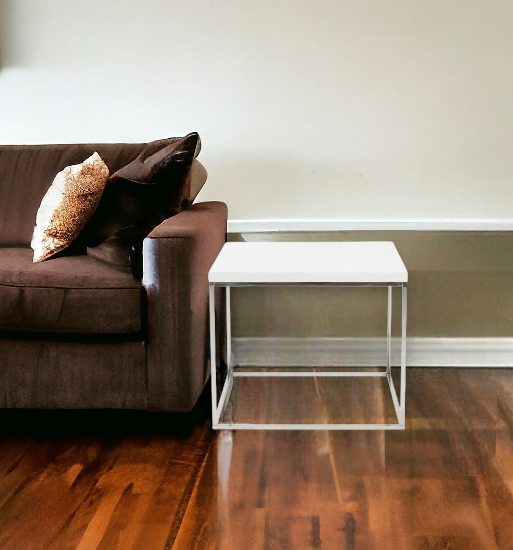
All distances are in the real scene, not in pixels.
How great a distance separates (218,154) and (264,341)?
0.78 metres

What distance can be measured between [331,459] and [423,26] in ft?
5.32

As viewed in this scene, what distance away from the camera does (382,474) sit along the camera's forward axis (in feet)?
5.42

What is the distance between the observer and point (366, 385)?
2324 mm

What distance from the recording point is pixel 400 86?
2387mm

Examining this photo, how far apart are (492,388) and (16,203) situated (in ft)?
6.19

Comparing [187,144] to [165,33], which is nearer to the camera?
[187,144]

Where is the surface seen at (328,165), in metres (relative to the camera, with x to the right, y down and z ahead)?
(0.28, -0.43, 2.46)

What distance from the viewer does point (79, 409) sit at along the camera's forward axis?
7.01 ft

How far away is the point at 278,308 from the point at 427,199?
74 centimetres

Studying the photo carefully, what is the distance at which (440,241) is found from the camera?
2475mm

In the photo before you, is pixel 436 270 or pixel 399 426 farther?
pixel 436 270

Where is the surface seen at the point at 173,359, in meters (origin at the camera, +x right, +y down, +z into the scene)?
(-0.24, 0.25, 1.82)

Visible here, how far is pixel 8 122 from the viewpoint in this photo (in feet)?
8.41

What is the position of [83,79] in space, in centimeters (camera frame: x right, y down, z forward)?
(-69, -78, 249)

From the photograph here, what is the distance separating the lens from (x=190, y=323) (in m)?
1.83

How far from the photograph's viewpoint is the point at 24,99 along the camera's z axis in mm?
2539

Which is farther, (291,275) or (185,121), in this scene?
(185,121)

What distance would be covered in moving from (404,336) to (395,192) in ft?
2.52

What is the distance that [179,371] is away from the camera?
5.99ft

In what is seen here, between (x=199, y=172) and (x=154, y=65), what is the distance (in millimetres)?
569
